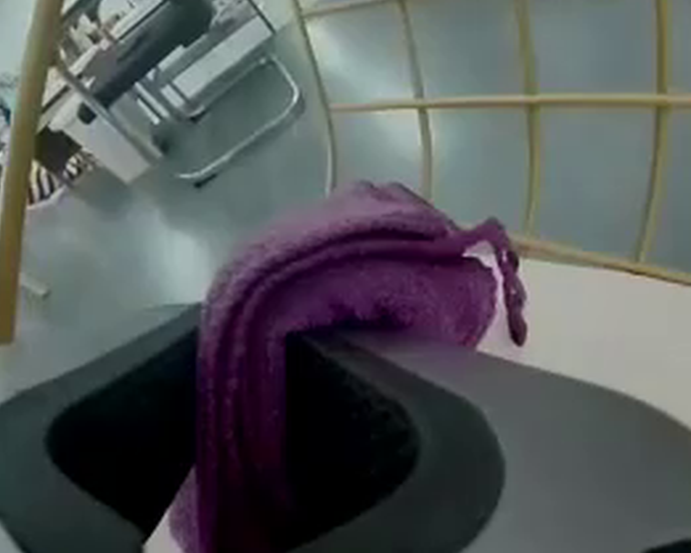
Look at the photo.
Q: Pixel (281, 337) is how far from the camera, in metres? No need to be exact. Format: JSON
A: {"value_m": 0.10}
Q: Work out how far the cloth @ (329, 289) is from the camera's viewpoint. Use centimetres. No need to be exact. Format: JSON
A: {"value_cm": 10}
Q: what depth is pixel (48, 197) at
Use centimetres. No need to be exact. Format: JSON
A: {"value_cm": 200}
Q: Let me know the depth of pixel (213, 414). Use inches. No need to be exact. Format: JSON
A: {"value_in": 4}
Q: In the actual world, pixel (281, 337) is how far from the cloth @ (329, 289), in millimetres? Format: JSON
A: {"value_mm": 16}
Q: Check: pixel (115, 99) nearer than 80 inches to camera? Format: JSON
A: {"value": true}
